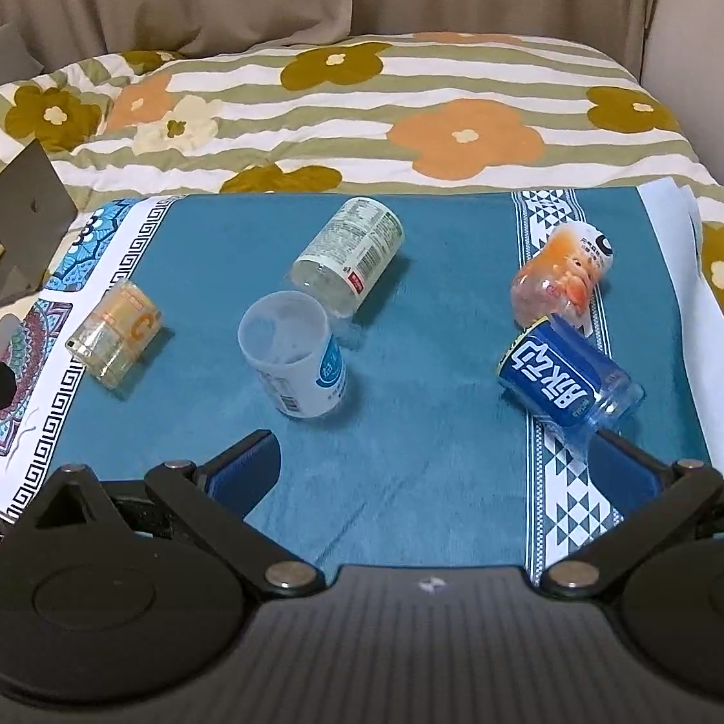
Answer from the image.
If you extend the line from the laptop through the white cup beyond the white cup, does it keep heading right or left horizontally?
Right
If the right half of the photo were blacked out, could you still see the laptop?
Yes
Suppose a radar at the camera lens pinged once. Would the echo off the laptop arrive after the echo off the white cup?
Yes
